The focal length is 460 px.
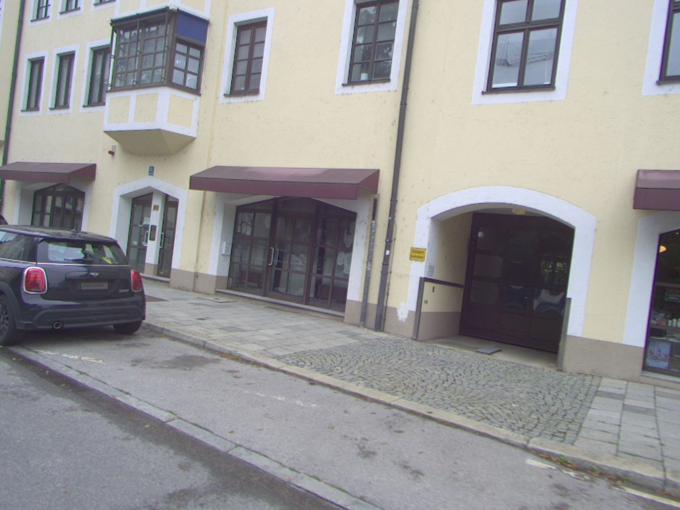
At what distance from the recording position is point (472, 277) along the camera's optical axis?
1158 cm

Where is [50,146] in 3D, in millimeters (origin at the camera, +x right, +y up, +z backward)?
(-9926, 3578, -16483)

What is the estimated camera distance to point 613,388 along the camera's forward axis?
6642mm

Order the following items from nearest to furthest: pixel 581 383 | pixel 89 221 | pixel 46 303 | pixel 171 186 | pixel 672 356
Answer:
pixel 46 303
pixel 581 383
pixel 672 356
pixel 171 186
pixel 89 221

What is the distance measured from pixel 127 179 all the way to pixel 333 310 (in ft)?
26.1

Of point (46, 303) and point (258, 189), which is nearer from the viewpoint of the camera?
point (46, 303)

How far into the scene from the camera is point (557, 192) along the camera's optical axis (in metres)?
7.92

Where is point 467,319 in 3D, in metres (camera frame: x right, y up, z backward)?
(3.27, -1.60, -11.61)

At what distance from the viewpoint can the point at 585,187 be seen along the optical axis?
7.71 m

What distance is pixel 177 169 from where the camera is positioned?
13039mm

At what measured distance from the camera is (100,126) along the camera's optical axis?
49.3 feet

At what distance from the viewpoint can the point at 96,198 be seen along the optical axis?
14.9 meters

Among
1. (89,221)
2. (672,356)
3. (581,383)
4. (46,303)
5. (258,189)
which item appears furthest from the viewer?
(89,221)

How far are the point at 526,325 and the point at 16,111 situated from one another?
19085mm

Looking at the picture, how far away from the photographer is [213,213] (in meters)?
12.4

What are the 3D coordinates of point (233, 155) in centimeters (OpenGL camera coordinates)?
(-272, 245, -1208)

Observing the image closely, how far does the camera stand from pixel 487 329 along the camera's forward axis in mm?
11322

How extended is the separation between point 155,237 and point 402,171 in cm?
796

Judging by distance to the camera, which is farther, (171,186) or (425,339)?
(171,186)

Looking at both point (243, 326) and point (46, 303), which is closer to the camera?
point (46, 303)

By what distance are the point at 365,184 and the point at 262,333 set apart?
139 inches

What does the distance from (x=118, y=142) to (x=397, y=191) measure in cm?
889

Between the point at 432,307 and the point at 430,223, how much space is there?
1.73m
